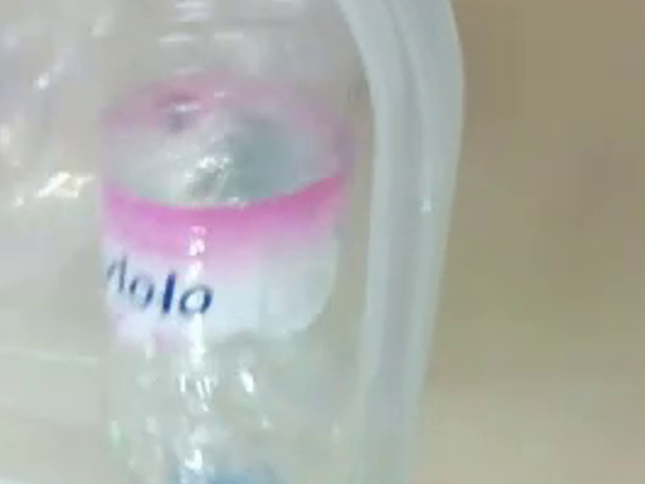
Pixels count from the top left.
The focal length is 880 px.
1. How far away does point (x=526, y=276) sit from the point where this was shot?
31.3 centimeters
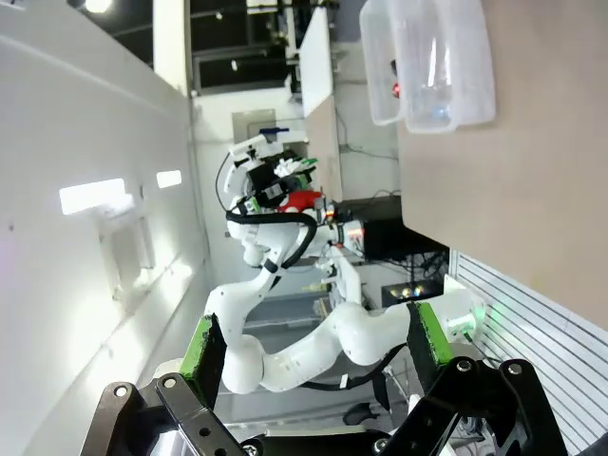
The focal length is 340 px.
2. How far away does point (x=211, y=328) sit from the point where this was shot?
12.8 centimeters
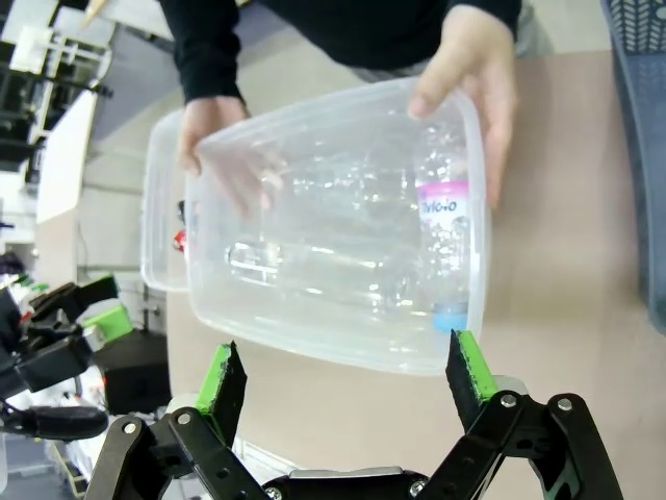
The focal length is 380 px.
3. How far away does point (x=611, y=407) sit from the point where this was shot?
30.9 centimeters
